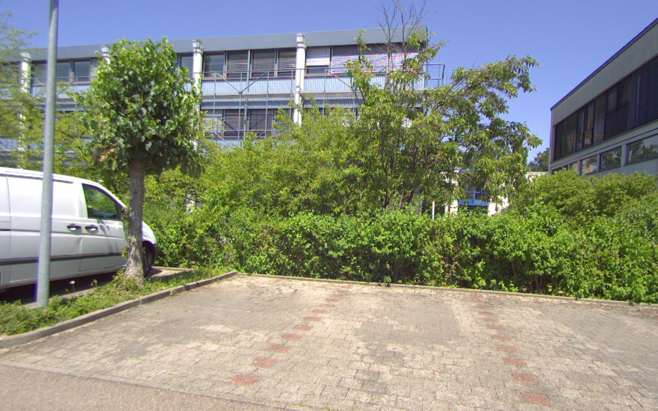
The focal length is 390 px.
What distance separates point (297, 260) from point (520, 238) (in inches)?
182

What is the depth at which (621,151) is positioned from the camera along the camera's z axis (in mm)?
18511

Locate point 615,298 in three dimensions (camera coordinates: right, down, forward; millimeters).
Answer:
(4976, 1559, 6834)

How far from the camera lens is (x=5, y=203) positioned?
210 inches

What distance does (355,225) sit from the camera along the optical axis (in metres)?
8.24

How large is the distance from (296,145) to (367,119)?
215 centimetres

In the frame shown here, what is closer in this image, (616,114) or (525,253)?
(525,253)

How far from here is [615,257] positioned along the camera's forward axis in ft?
24.0

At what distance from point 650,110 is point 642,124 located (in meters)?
0.59

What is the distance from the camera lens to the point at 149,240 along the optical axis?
820 cm

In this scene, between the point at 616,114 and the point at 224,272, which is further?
the point at 616,114

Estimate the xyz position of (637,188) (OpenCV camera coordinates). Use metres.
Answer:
(10.38, -0.55, 13.25)

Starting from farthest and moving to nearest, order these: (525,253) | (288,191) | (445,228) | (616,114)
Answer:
1. (616,114)
2. (288,191)
3. (445,228)
4. (525,253)

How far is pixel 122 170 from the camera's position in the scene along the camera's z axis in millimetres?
6113

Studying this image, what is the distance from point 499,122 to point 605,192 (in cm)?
501

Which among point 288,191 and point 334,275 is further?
point 288,191

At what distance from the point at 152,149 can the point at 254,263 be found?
11.9 ft

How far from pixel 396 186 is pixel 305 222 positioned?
2.29 meters

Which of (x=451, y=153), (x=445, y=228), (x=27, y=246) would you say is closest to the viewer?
(x=27, y=246)

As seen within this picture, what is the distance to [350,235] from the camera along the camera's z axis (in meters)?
8.12

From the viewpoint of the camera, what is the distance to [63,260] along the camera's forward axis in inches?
243

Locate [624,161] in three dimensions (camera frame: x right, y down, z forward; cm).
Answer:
(1335, -189, 1783)

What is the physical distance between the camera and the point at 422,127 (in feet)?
32.4
